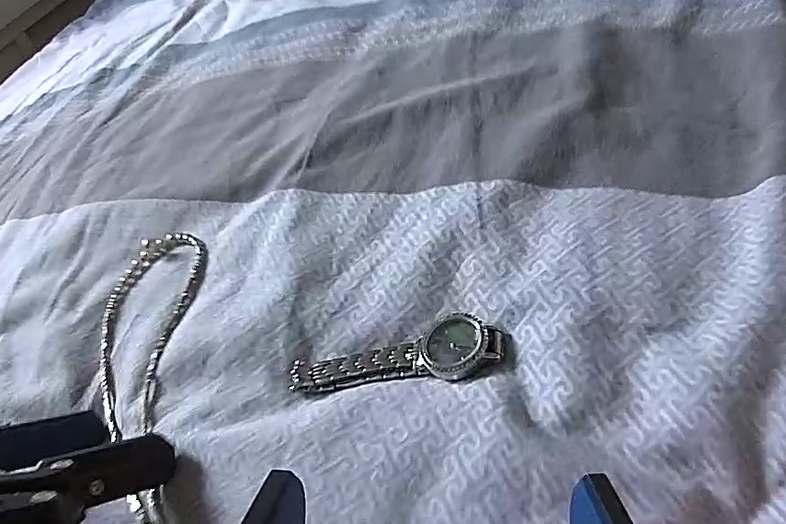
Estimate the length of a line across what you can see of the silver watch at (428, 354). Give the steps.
True size ≈ 7.1 cm
Edges: (303, 393), (502, 332)
Size in pixels = √((502 - 303)² + (393 - 332)²) = 208 px
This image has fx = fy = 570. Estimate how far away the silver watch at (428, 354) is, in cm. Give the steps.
Depth = focal length × true size / size in pixels = 570 × 7.1 / 208 = 19.5 cm
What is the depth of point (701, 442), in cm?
14.4
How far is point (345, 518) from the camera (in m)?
0.158
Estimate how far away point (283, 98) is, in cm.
33.1
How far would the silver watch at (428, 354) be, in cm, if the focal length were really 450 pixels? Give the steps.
Depth = focal length × true size / size in pixels = 450 × 7.1 / 208 = 15.4 cm
